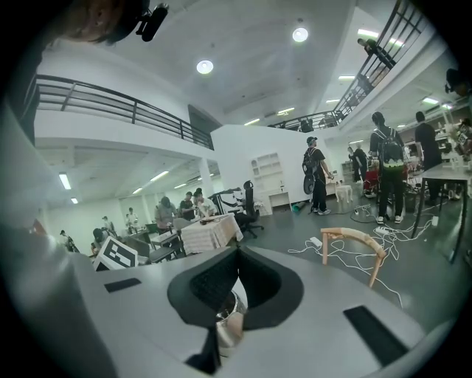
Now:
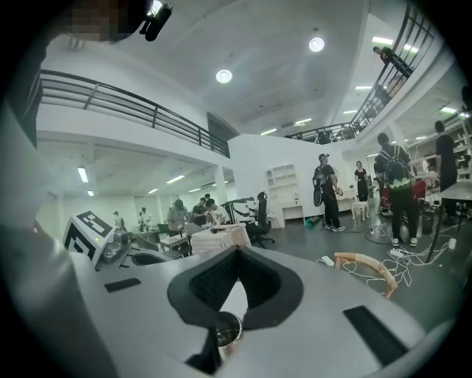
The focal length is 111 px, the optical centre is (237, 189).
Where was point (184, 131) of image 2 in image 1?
[165, 125]
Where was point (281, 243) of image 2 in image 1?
[270, 229]
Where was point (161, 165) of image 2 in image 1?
[144, 162]
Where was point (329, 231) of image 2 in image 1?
[316, 214]
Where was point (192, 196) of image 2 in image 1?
[178, 192]
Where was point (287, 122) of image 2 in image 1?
[270, 111]
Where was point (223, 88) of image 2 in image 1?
[205, 79]
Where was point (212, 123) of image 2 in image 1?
[194, 116]
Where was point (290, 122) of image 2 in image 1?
[273, 111]
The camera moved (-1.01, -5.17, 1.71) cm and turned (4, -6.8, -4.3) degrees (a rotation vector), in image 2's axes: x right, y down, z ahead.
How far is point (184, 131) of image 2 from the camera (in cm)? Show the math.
Match in image 1: (165, 125)
Lens distortion: too large to triangulate
Estimated depth: about 346.9 cm
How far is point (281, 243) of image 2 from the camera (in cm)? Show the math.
Match in image 1: (270, 229)
Lens distortion: too large to triangulate
Estimated depth: about 272.4 cm
